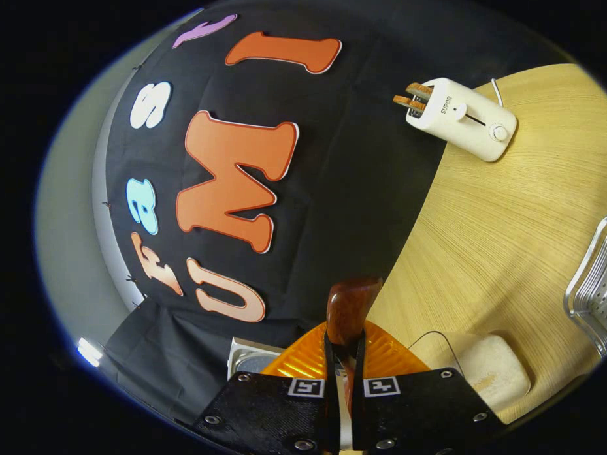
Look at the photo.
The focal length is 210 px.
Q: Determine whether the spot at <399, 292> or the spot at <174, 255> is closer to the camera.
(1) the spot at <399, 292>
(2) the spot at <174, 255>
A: 1
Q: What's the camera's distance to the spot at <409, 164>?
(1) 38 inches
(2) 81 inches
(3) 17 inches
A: 3
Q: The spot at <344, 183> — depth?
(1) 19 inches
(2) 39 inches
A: 1
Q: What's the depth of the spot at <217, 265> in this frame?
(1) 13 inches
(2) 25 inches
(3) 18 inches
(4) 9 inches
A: 2
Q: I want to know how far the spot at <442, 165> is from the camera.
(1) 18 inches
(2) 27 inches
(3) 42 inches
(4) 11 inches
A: 1
